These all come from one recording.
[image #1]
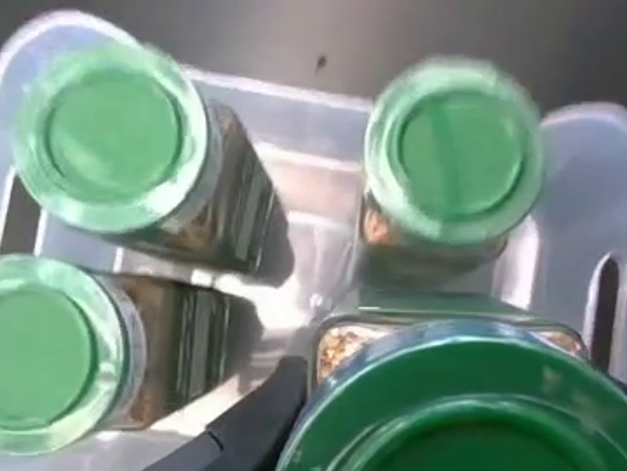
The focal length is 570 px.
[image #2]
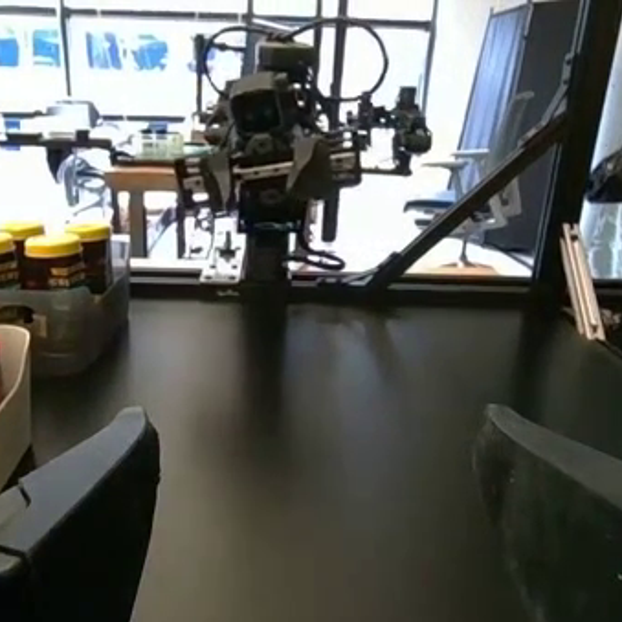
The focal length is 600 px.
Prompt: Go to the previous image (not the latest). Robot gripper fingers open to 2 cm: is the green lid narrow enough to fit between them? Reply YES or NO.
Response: NO

